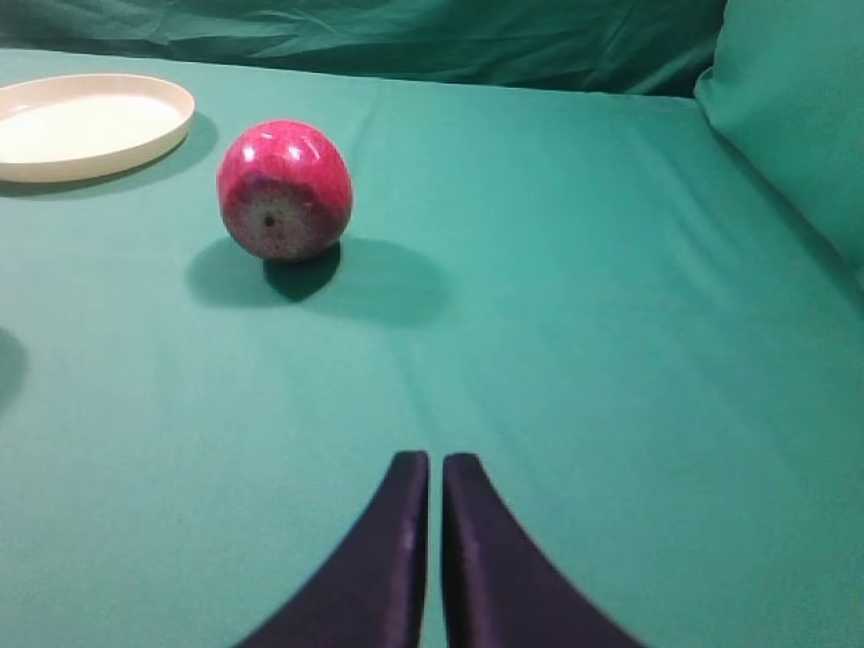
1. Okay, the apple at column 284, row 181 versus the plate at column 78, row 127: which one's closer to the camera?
the apple
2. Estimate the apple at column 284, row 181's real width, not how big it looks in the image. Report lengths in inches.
approximately 2.9 in
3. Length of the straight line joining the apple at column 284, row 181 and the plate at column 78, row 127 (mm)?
approximately 294 mm
